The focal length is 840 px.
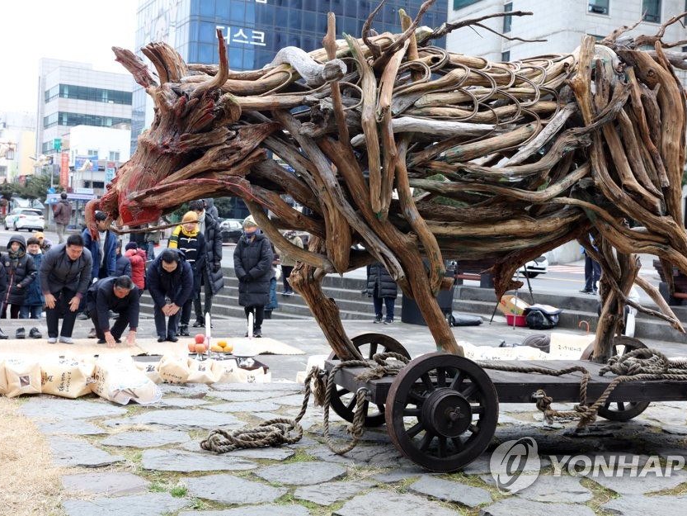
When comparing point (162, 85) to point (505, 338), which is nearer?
point (162, 85)

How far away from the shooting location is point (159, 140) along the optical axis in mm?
4675

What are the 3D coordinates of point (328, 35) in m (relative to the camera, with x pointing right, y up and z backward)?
(-0.08, 1.21, -4.58)

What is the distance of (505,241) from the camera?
201 inches

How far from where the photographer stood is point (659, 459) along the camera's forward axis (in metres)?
5.07

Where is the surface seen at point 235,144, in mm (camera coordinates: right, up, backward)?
(-606, 634, -4722)

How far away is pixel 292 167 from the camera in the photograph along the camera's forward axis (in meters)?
4.95

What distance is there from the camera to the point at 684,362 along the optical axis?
5307mm

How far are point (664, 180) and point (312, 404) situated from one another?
3189mm

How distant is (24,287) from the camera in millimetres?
13357

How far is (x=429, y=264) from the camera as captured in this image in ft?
16.2

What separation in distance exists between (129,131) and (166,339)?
6478 cm

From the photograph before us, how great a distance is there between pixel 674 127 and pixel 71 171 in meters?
72.7

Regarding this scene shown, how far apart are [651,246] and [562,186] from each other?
72 cm

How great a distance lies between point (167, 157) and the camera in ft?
15.4

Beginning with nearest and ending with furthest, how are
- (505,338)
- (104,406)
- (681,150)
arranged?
(681,150)
(104,406)
(505,338)

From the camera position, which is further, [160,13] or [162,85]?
[160,13]

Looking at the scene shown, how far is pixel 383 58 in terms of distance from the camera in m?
4.85

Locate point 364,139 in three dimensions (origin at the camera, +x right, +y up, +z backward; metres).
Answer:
(0.12, 0.66, -4.71)

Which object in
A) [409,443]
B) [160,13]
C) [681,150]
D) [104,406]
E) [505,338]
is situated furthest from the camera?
[160,13]

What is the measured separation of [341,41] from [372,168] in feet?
3.00

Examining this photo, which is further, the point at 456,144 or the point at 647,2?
the point at 647,2

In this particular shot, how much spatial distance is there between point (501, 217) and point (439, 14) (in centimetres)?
5914
